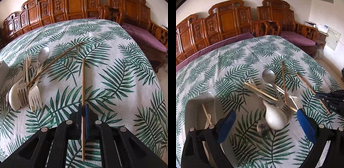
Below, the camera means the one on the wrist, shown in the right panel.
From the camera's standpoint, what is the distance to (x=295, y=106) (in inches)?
7.96

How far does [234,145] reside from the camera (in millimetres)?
146

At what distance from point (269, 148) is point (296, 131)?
3.14 inches

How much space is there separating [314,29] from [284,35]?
21.05 inches

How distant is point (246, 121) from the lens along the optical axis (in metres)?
0.187

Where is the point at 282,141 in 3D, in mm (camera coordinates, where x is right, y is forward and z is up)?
(51, 150, -138)

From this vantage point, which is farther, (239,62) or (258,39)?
(258,39)

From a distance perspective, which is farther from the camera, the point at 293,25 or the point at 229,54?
the point at 293,25

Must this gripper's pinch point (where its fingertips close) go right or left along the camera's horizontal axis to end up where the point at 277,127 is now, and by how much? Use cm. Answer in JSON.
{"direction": "right", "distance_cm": 3.1}

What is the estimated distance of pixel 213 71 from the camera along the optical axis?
12.64 inches

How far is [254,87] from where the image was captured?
24.4 centimetres

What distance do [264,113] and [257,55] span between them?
28.4cm

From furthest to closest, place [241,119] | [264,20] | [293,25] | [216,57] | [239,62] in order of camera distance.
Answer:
1. [293,25]
2. [264,20]
3. [216,57]
4. [239,62]
5. [241,119]

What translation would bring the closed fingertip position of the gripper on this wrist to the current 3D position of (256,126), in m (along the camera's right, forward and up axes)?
(-0.020, 0.051, -0.065)

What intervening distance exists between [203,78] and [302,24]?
179.5cm

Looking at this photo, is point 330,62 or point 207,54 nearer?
point 207,54

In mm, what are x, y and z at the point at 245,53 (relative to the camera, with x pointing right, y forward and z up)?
(-78, 399, 164)

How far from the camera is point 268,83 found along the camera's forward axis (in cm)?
25.5

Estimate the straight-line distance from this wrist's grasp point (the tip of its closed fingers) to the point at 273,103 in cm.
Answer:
9.0

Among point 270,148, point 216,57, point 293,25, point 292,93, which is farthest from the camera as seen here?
point 293,25

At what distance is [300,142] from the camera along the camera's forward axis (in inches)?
5.53

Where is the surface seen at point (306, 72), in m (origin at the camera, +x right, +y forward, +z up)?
(0.196, 0.296, 0.052)

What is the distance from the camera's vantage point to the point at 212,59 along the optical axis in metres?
0.390

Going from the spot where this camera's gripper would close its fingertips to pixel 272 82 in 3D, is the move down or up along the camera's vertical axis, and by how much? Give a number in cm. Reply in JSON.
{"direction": "up", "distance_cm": 4.6}

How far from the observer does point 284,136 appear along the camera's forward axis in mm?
158

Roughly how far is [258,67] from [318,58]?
1.647m

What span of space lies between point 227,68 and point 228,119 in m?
0.280
